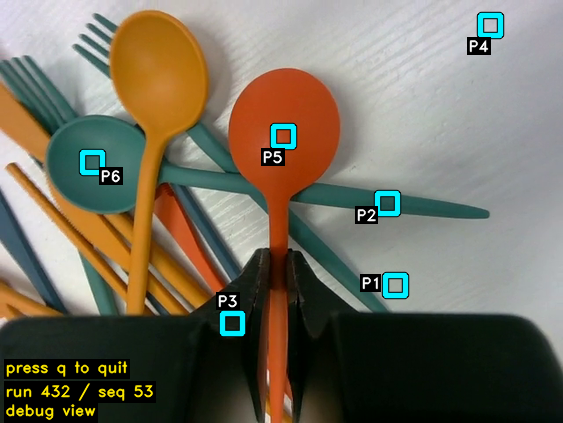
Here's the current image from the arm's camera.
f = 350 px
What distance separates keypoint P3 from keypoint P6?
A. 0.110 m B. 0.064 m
A. 0.110 m
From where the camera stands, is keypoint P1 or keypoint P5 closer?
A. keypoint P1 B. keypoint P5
B. keypoint P5
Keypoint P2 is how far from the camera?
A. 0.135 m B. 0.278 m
A. 0.135 m
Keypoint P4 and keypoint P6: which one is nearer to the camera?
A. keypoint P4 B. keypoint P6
A. keypoint P4
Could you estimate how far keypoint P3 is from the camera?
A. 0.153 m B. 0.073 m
B. 0.073 m
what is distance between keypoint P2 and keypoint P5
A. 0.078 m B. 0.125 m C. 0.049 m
C. 0.049 m
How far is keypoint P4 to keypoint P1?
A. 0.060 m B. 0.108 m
B. 0.108 m
